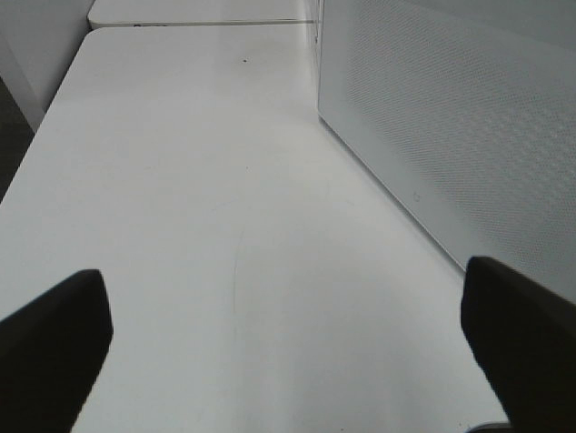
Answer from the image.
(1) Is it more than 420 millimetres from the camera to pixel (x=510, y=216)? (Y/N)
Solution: N
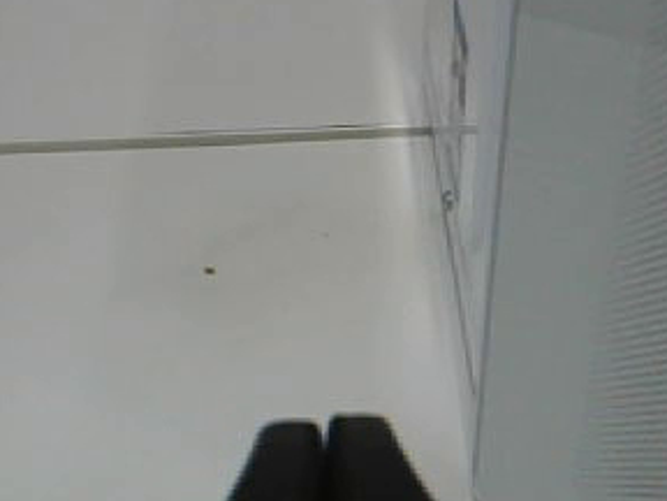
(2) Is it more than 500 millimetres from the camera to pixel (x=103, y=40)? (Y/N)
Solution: Y
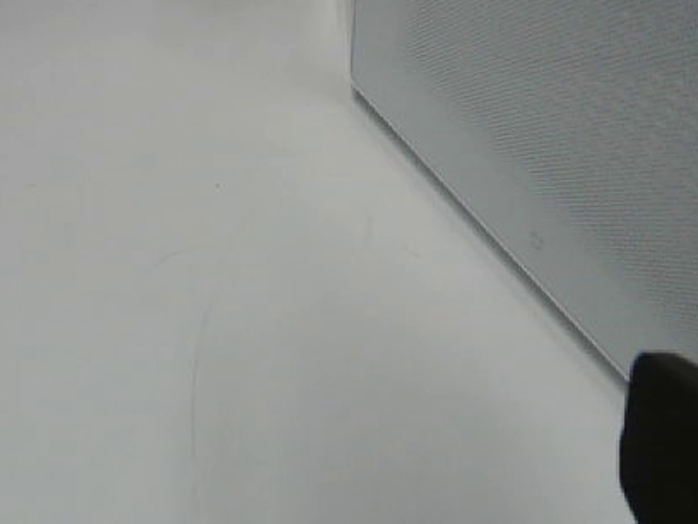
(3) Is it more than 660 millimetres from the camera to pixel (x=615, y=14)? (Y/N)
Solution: N
